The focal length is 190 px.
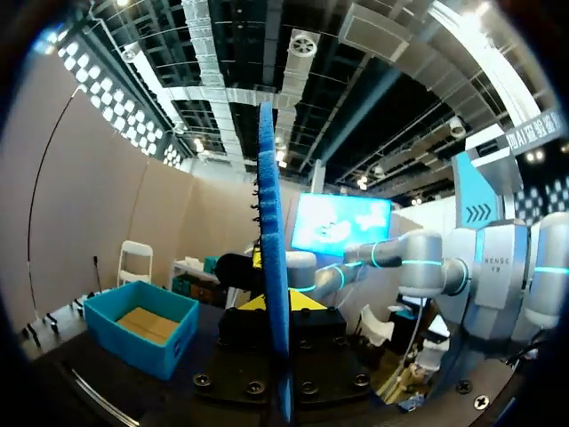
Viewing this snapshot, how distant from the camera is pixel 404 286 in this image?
39.4 cm

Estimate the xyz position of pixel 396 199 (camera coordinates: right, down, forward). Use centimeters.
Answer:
(530.0, -86.2, 764.5)

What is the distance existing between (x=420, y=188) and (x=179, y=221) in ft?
27.398

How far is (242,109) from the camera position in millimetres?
5279

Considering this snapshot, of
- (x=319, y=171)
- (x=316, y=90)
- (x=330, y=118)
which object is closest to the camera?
(x=316, y=90)

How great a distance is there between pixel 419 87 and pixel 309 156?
4.919m

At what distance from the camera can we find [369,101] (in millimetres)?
3821

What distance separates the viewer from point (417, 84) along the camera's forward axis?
2.897m

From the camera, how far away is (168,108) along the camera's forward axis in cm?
456.4

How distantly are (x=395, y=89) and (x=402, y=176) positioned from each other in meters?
3.782

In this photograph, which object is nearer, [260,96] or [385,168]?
[260,96]

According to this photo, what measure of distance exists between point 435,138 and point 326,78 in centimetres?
368.1

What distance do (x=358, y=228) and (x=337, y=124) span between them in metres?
4.898

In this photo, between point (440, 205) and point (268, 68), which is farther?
point (268, 68)

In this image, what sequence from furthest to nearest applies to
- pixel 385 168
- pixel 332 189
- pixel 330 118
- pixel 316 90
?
pixel 332 189
pixel 385 168
pixel 330 118
pixel 316 90

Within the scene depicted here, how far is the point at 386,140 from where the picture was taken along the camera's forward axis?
512.6 cm

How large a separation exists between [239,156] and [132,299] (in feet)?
23.515

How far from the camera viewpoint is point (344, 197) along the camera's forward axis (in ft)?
6.454

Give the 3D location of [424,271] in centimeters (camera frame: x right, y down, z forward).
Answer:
(35.7, 13.5, 36.1)

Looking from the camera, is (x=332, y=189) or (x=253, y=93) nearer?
(x=253, y=93)

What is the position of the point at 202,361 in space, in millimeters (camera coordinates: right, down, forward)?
(-262, 467, 438)

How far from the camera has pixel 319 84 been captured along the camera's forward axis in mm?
4202

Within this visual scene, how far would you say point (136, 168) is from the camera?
171.2cm
